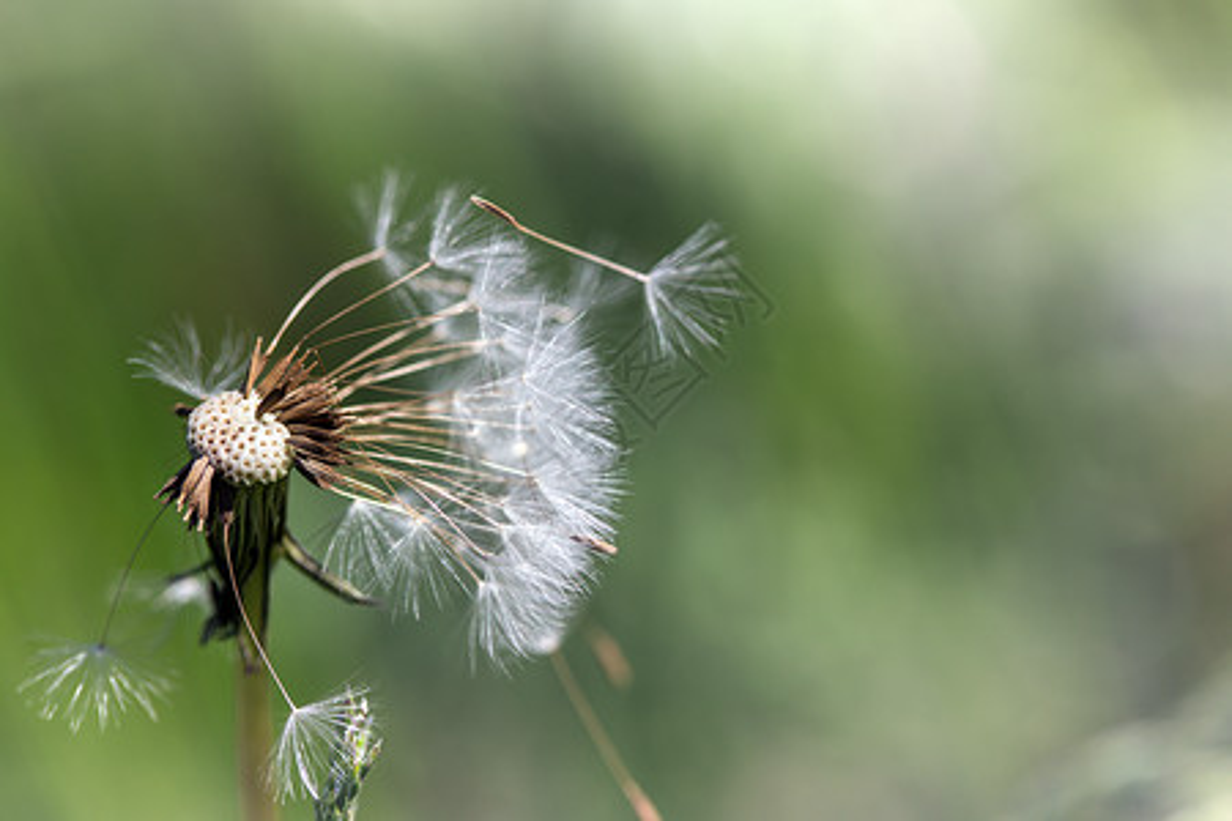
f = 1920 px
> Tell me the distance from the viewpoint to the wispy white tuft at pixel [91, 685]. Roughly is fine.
about 0.10 m
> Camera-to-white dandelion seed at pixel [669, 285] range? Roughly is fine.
about 0.12 m
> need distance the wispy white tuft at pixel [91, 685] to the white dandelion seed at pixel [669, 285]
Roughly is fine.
about 0.04 m
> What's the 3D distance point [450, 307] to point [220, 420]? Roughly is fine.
about 0.03 m
